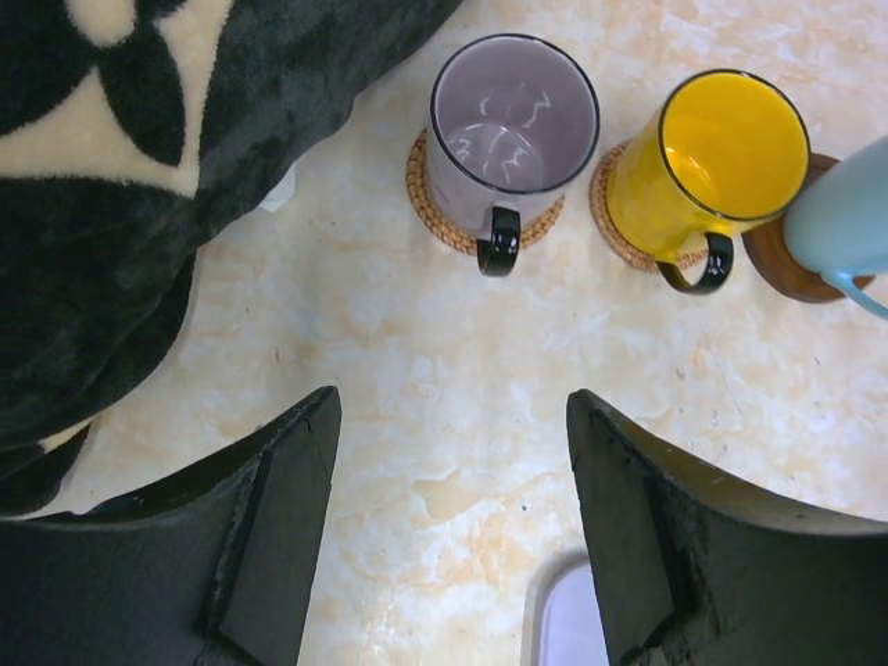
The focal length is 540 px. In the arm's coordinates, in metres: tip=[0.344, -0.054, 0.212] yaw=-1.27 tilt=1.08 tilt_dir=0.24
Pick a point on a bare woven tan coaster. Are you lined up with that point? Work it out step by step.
Bare woven tan coaster: at (433, 218)
Going straight down, the gripper lands at: (421, 427)
Offset right in the picture ≈ 0.005 m
Offset up in the picture ≈ 0.135 m
Picture right, in the arm's axes = (cos(yaw), sin(yaw)) = (cos(-1.27), sin(-1.27)) = (0.296, -0.955)
Picture up, in the arm's axes = (-sin(yaw), cos(yaw)) = (0.955, 0.296)
Move = offset right × picture right + offset up × picture up = 0.005 × (0.296, -0.955) + 0.135 × (0.955, 0.296) = (0.130, 0.035) m
New position = tip + move = (0.344, -0.054) + (0.130, 0.035) = (0.474, -0.019) m
Length of the move = √(0.130² + 0.035²) = 0.135 m
Lined up (within 0.02 m)? 0.135 ≥ 0.02, so no
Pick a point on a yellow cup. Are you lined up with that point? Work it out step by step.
Yellow cup: at (716, 165)
Going straight down, the gripper lands at: (421, 427)
Offset right in the picture ≈ 0.190 m
Offset up in the picture ≈ 0.171 m
Picture right, in the arm's axes = (cos(yaw), sin(yaw)) = (cos(-1.27), sin(-1.27)) = (0.296, -0.955)
Picture up, in the arm's axes = (-sin(yaw), cos(yaw)) = (0.955, 0.296)
Move = offset right × picture right + offset up × picture up = 0.190 × (0.296, -0.955) + 0.171 × (0.955, 0.296) = (0.220, -0.131) m
New position = tip + move = (0.344, -0.054) + (0.220, -0.131) = (0.564, -0.185) m
Length of the move = √(0.220² + (-0.131)²) = 0.256 m
Lined up (within 0.02 m)? 0.256 ≥ 0.02, so no
